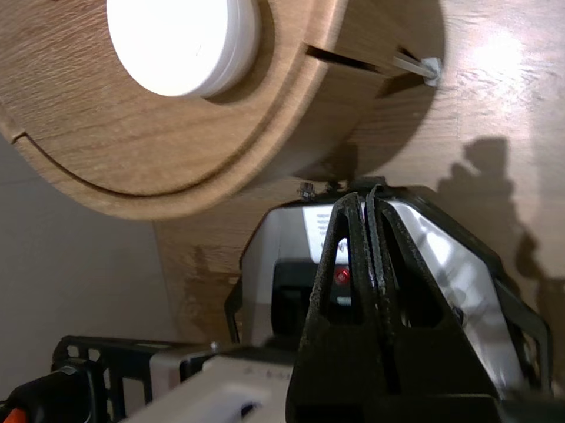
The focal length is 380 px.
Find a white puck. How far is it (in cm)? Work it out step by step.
Location: (183, 40)
Edges: (114, 48), (257, 48)
Size in the image = 257 − 114 = 143 px
Physical size ≈ 8.2 cm
Distance = focal length × physical size / size in the image = 380 × 8.2 / 143 = 21.8 cm
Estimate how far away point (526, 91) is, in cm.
71.2
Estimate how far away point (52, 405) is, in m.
0.505
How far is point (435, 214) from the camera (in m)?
0.619
